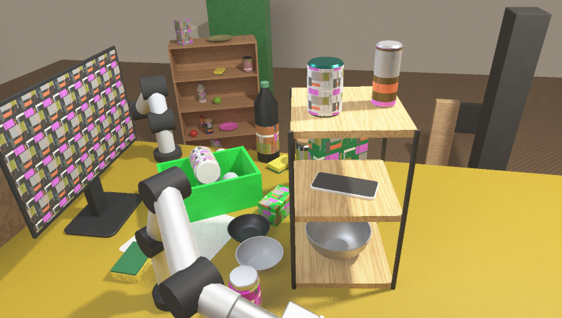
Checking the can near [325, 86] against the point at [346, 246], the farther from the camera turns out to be the point at [346, 246].
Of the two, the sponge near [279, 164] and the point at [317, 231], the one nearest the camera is the point at [317, 231].
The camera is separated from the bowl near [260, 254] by 108.7cm.
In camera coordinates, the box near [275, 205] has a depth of 117.6cm.
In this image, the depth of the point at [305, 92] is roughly 95.6cm.
